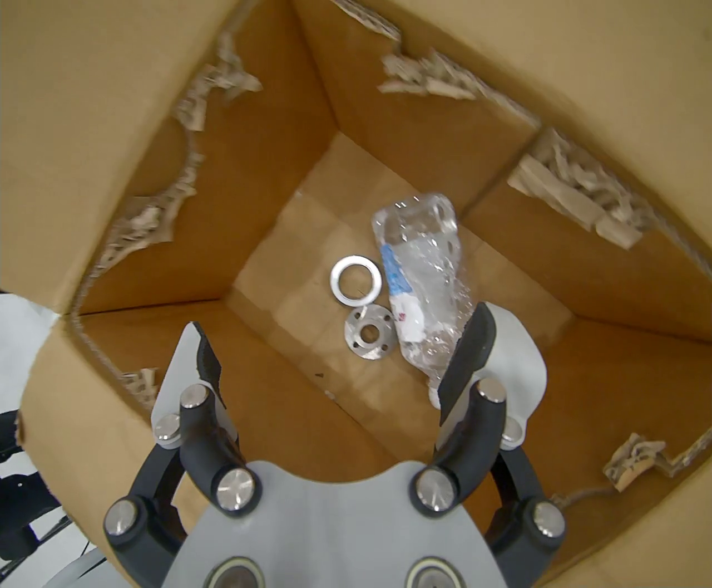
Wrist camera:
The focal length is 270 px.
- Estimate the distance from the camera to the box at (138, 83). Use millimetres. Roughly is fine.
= 120
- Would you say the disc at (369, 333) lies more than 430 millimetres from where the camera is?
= No
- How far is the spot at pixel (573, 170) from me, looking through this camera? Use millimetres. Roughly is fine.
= 102
